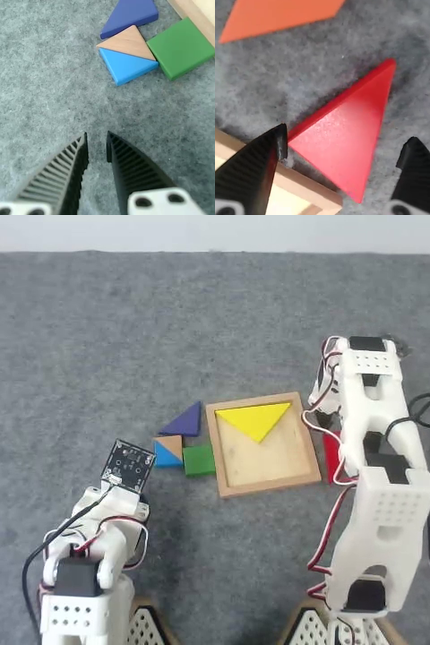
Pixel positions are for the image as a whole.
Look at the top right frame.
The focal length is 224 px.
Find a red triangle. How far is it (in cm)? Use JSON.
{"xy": [349, 133], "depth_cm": 12.1}
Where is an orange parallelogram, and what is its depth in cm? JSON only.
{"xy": [290, 0], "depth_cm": 8.7}
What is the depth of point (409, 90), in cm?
11.8
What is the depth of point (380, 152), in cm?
14.1
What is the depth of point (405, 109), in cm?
12.4
